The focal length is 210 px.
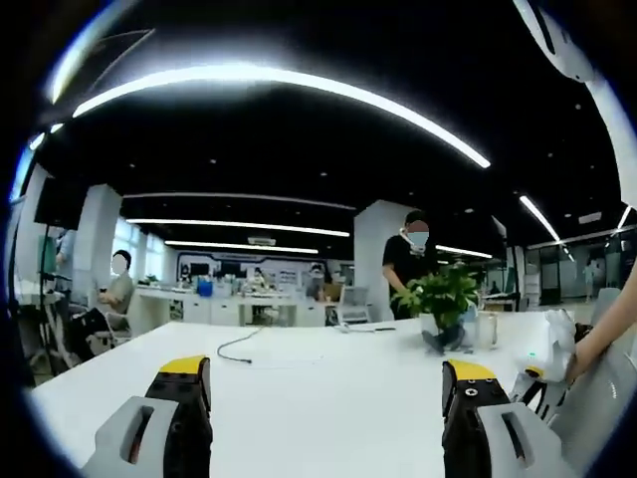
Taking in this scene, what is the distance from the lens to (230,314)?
7.526 ft

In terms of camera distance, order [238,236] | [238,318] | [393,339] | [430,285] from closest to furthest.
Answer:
[430,285] < [393,339] < [238,318] < [238,236]

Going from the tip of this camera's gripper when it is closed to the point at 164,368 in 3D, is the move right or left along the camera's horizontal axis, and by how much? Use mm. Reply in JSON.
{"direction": "left", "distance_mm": 80}

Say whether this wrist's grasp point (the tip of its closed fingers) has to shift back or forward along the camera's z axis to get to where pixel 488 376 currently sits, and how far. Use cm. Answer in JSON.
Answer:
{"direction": "back", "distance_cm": 5.6}

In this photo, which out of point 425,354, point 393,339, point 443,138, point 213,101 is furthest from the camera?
point 443,138

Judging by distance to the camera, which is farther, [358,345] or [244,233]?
[244,233]

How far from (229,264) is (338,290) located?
10.589 feet

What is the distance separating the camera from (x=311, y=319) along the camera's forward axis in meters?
2.645

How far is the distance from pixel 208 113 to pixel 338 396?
2444 mm

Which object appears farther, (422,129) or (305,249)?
(305,249)

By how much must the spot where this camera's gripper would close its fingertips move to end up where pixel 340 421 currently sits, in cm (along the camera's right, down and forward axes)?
(2.1, 23.8, 16.5)

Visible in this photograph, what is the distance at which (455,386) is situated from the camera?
69 mm

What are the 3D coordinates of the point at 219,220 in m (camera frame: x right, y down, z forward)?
(-2.513, -0.836, 4.263)

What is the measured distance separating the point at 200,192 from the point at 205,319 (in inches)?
85.73

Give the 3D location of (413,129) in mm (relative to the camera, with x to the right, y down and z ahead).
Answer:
(897, -1375, 1846)

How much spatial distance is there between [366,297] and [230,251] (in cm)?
377.2

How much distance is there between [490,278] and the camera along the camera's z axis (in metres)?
4.780

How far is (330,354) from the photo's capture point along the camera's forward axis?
2.278 ft

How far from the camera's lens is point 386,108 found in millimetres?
1513

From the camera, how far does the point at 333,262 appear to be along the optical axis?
18.250 ft

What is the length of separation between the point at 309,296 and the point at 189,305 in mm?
1781

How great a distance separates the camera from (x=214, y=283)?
292.3 cm

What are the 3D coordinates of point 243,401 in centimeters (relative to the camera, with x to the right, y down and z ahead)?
(-17.5, 29.1, 32.6)

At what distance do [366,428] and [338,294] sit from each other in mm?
2689

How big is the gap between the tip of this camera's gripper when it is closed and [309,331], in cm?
100.7

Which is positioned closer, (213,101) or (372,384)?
(372,384)

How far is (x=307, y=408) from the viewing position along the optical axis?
33.2 cm
